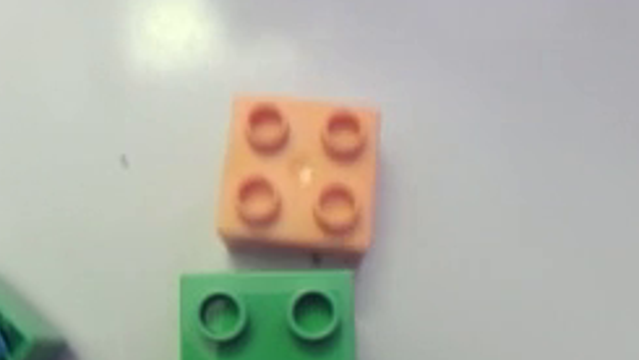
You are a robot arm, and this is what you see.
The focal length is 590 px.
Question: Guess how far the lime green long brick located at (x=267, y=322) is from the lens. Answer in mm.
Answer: It's about 111 millimeters away.

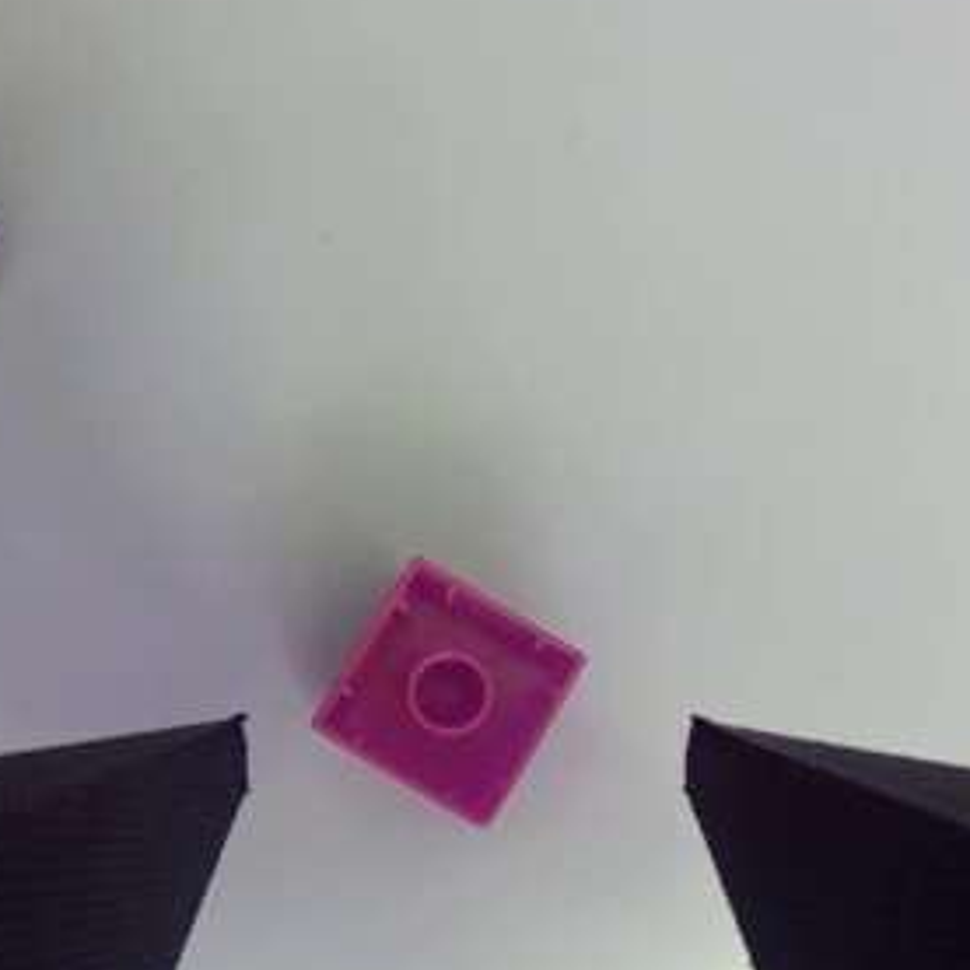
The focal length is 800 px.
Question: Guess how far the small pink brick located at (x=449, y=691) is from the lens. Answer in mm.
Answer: It's about 123 millimeters away.

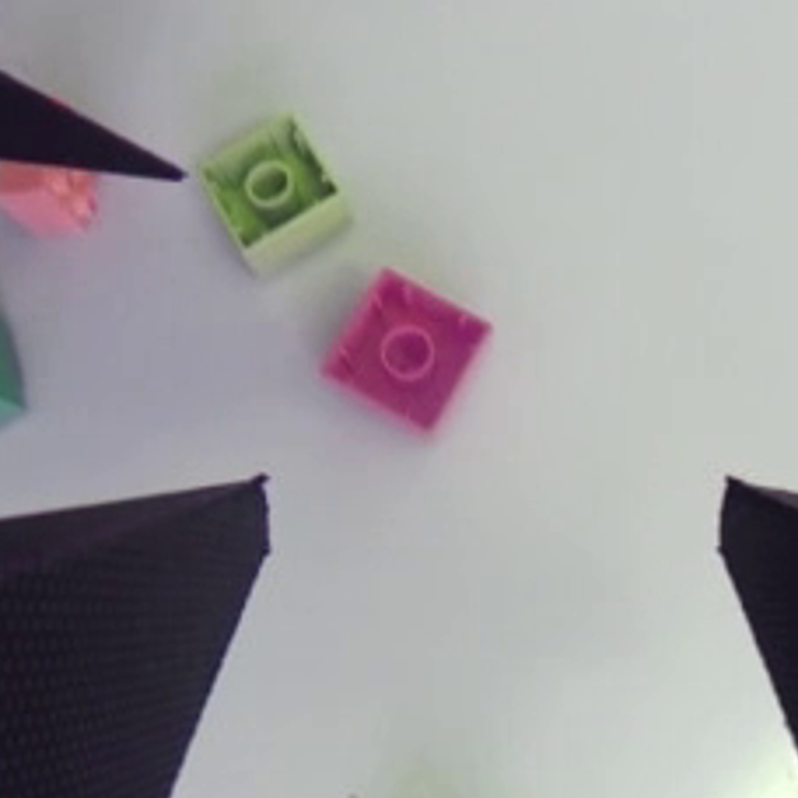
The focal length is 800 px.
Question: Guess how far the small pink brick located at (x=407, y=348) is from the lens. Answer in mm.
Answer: It's about 197 millimeters away.

